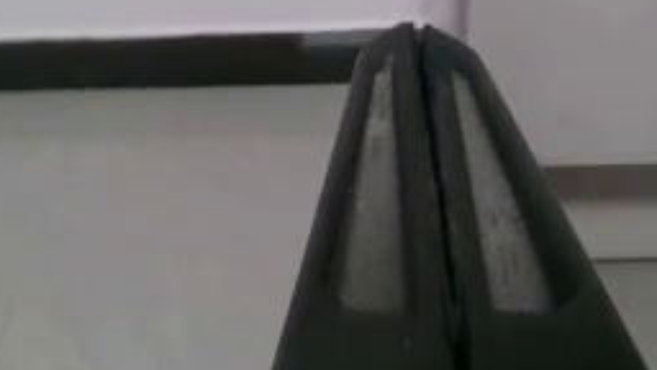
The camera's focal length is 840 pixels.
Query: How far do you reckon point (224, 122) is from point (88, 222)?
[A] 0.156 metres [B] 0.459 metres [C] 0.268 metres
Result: [A] 0.156 metres
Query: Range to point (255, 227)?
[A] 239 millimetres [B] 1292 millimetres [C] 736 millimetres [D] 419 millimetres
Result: [C] 736 millimetres
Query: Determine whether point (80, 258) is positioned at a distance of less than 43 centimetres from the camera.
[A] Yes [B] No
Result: [B] No
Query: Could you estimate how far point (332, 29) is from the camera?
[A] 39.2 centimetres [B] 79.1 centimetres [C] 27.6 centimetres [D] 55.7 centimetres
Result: [B] 79.1 centimetres
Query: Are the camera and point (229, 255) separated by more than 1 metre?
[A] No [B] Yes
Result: [A] No
